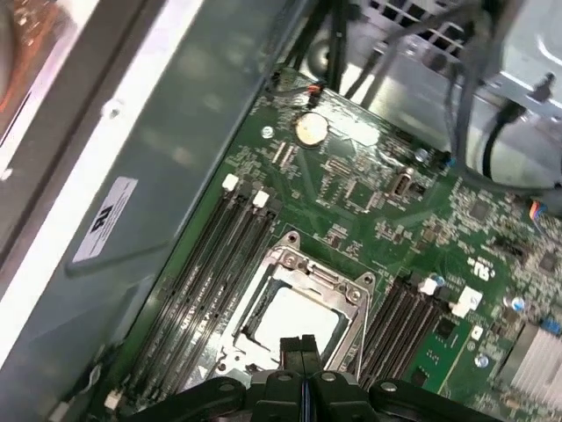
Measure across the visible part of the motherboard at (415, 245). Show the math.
True span ≈ 24.8 cm
Endpoints: (177, 245), (555, 246)
Span in pixels = √((555 - 177)² + (246 - 245)²) = 378 px
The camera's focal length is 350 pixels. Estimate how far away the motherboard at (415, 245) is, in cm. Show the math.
Distance from the camera = focal length × true span / span in pixels = 350 × 24.8 / 378 = 23.0 cm
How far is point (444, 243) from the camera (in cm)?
22.7
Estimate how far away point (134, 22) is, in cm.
7.2
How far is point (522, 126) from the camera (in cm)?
24.2
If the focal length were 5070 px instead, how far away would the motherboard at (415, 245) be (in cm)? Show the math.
Distance from the camera = focal length × true span / span in pixels = 5070 × 24.8 / 378 = 332.6 cm
